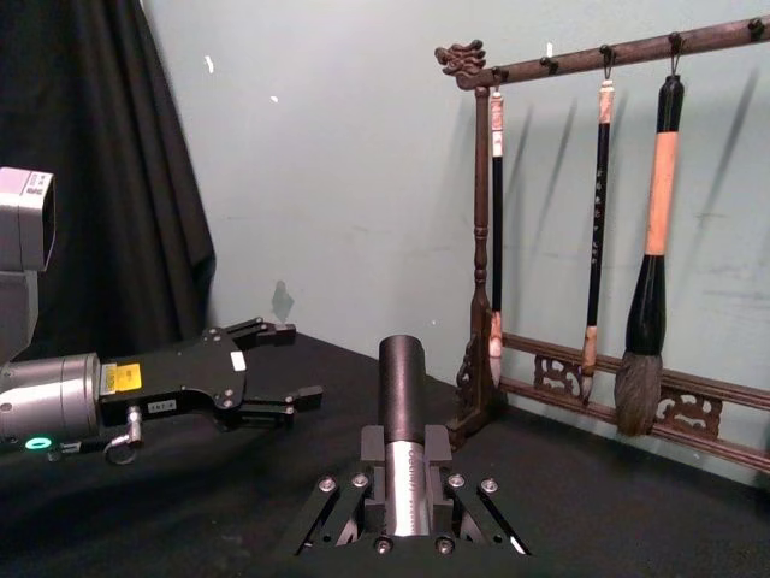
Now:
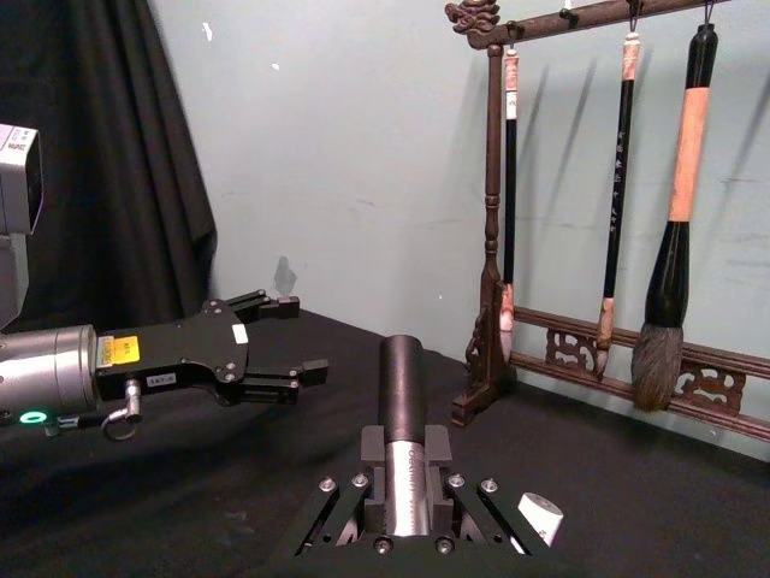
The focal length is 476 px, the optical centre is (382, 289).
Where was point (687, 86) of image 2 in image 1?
[658, 130]
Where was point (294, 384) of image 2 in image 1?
[289, 410]
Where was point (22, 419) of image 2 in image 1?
[27, 445]
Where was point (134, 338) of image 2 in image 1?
[136, 366]
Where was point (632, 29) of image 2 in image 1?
[606, 77]
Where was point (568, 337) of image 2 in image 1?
[555, 363]
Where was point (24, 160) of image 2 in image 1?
[41, 204]
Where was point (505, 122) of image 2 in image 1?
[492, 159]
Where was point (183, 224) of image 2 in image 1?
[182, 248]
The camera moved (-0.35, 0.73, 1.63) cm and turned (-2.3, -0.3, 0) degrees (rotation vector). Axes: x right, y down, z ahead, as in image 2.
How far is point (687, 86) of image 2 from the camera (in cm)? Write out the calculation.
Same point in image 1: (658, 130)
Lens distortion: small
Without the rotation = (658, 130) rotated by (2.3, 0.3, 0) degrees = (665, 108)
Parallax in x = 665 − 687 = -22 px
Pixels from centre = 665 − 382 = 283 px
Depth = (focal length × move right − pixels from centre × move ahead) ÷ parallax = (476 × (-0.35) − 283 × 1.63) ÷ (-22) = (-166.6 − 461.29) ÷ (-22) = -627.89 ÷ (-22) = 28.5 cm
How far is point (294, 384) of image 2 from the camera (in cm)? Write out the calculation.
Same point in image 1: (289, 410)
Lens distortion: small
Without the rotation = (289, 410) rotated by (2.3, 0.3, 0) degrees = (292, 390)
Parallax in y = 390 − 384 = 6 px, too small to triangulate
Depth ≈ 31.6 cm
